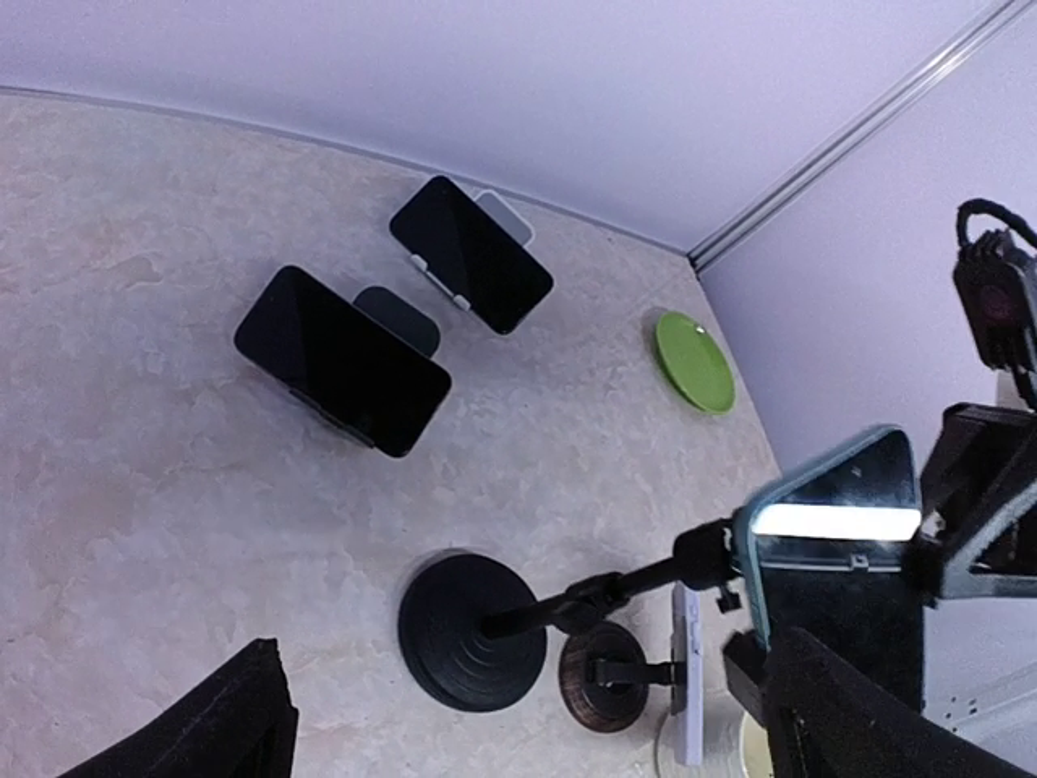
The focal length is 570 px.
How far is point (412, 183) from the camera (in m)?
0.575
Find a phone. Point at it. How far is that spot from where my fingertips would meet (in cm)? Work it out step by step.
Where the fingertips would meet: pixel (527, 673), depth ≈ 9.4 cm
Phone: pixel (379, 389), depth ≈ 37.9 cm
Forward = object depth - fingertip depth = 37.9 - 9.4 = 28.5 cm
Right of the fingertips ≈ -9.6 cm
Down from the fingertips ≈ -5.1 cm
Distance = √(forward² + right² + down²) = √(28.5² + (-9.6)² + (-5.1)²) = 30.5 cm
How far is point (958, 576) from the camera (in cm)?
14.4
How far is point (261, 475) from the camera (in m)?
0.343
